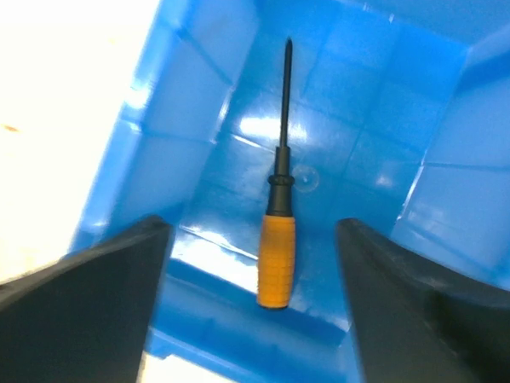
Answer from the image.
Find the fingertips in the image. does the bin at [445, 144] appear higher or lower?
In the image, the bin at [445, 144] appears higher than the fingertips.
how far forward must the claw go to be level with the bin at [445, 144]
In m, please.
Roughly 0.068 metres.
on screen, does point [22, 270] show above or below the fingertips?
Point [22, 270] appears below the fingertips in the shot.
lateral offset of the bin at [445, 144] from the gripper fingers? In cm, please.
Approximately 11.1 centimetres to the right.
